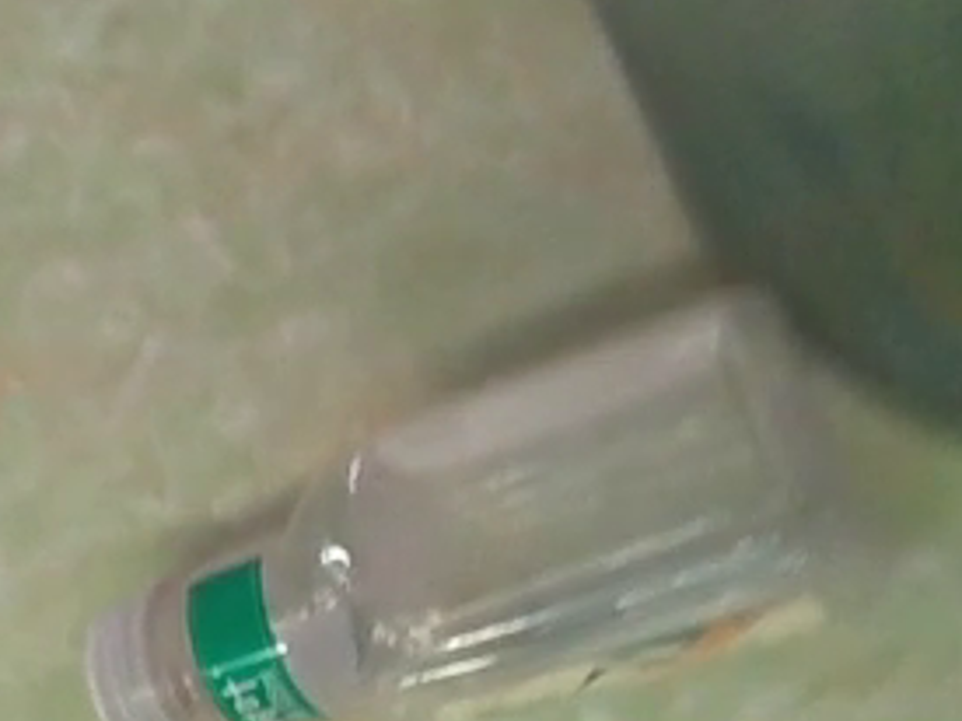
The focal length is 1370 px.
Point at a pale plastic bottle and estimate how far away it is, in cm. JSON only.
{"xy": [624, 498], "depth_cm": 24.3}
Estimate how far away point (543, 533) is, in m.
0.249
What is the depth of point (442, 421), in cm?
27.6
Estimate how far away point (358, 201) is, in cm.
35.7
